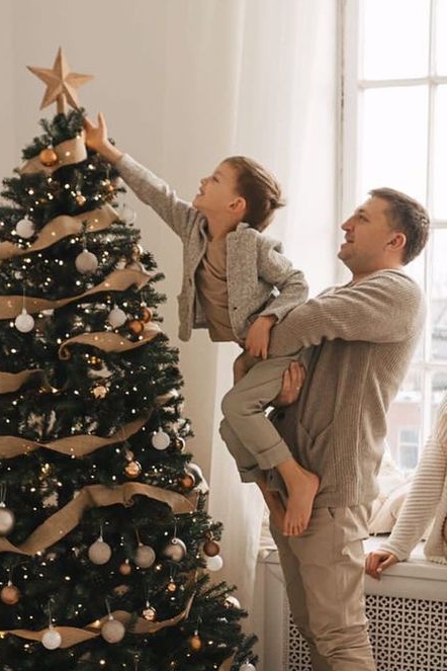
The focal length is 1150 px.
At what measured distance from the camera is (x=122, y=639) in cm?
247

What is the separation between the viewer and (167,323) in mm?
3345

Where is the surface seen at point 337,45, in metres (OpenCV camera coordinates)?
(0.36, -0.91, 3.65)

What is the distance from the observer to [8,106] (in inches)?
143

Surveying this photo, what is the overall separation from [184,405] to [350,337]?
79 cm

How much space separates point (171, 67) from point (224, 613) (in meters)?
1.57

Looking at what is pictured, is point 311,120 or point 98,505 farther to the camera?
point 311,120

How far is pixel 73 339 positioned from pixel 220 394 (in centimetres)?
81

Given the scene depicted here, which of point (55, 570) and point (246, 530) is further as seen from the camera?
point (246, 530)

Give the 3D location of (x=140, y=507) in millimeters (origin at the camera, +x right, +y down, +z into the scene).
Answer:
(-183, 377, 2528)

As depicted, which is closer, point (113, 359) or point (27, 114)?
point (113, 359)

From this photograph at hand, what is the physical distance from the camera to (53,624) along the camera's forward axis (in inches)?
94.7

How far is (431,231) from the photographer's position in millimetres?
3578

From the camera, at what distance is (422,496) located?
2990mm

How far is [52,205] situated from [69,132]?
6.9 inches

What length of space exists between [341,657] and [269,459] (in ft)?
1.66

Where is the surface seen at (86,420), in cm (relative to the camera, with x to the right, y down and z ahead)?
(-29, 18, 250)

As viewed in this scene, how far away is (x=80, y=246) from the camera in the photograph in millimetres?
2539

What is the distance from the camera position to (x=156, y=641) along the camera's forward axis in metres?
2.58

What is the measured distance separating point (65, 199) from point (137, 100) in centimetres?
105

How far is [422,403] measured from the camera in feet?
11.7
